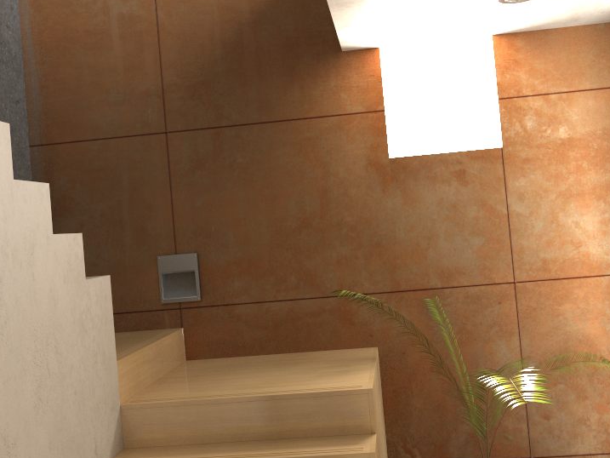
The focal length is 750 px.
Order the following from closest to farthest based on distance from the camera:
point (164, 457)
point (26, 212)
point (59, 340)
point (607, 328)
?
point (26, 212)
point (59, 340)
point (164, 457)
point (607, 328)

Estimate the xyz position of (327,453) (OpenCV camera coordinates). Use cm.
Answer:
(8, 84, 285)

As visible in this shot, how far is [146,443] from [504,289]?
1.96 metres

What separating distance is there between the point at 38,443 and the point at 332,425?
3.76 ft

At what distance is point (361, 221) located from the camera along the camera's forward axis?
159 inches

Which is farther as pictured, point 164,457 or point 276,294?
point 276,294

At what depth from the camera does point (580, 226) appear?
12.8 ft

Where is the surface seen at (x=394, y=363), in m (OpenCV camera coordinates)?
(0.48, 0.72, 4.03)

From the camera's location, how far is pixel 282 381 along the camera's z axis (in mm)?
3348

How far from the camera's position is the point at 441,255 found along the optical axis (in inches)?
157

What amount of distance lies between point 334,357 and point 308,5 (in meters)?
1.88

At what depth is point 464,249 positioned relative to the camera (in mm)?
3983

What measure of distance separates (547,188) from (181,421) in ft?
7.18

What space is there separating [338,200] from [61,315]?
1.77 m

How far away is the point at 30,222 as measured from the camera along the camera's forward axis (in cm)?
252

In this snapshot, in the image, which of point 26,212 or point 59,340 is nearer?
point 26,212

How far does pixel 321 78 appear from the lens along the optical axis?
4.06m

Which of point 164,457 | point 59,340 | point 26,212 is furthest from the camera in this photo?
point 164,457

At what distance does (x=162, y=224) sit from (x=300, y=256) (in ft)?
2.59

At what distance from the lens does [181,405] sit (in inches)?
124

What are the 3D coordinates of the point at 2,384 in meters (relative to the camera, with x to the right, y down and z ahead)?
(-0.90, 0.46, 2.28)

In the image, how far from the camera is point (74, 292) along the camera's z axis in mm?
2816

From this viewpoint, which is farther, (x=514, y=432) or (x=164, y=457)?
(x=514, y=432)
